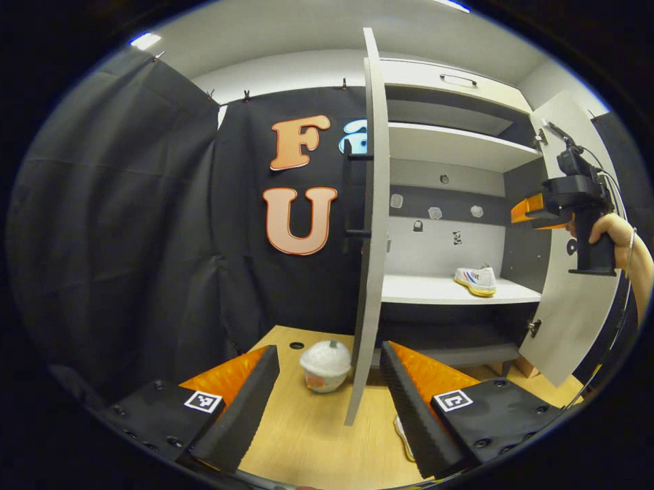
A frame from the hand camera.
Can you see whether the white lidded cup at 325,365 or the point at 337,206 is farther from the camera? Answer: point at 337,206
Let me check the distance from the sneaker at 476,279 to the white lidded cup at 325,365. I need it in millimeters. Answer: 476
So is the sneaker at 476,279 further from the camera than 1000 mm, would you say? Reply YES or NO. Answer: NO
How far off is the point at 313,232 from the point at 337,206 (millimeters)? Answer: 175
What's the length of the vector from the point at 219,376 to the point at 306,185 (millimeters)? Answer: 994
